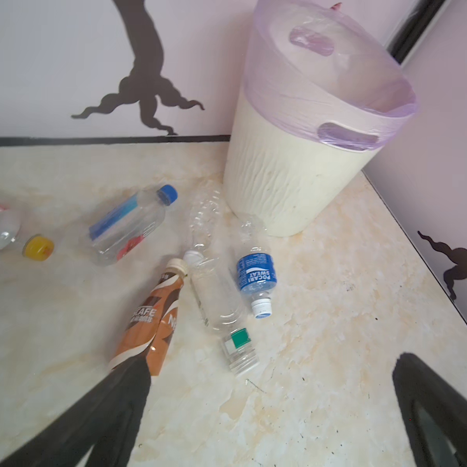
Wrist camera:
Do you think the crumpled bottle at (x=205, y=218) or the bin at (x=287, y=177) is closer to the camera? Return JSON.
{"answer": "bin"}

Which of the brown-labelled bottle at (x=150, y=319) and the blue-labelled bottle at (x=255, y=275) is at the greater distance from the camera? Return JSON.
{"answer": "blue-labelled bottle"}

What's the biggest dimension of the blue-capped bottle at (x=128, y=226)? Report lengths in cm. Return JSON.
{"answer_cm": 15.3}

